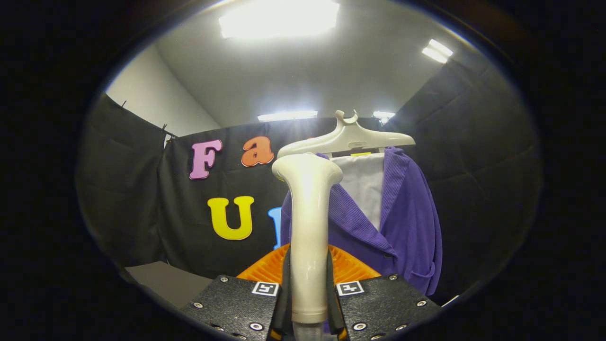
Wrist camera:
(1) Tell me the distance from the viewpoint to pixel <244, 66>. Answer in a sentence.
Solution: It's roughly 139.3 centimeters from the lens.
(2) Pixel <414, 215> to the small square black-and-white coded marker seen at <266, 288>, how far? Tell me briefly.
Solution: Close to 32.5 centimeters.
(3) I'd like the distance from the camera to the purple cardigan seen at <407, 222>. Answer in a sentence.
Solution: It's about 26.4 centimeters away.
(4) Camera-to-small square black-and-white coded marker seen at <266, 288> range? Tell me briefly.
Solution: Around 5.7 centimeters.
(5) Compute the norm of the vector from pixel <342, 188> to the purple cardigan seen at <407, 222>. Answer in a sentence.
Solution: The distance is about 17.0 centimeters.
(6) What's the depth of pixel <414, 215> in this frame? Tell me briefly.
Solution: Maybe 26.5 centimeters.
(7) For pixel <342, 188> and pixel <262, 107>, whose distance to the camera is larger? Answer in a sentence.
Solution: It would be pixel <262, 107>.
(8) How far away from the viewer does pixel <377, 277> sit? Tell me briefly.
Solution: Close to 6.1 centimeters.
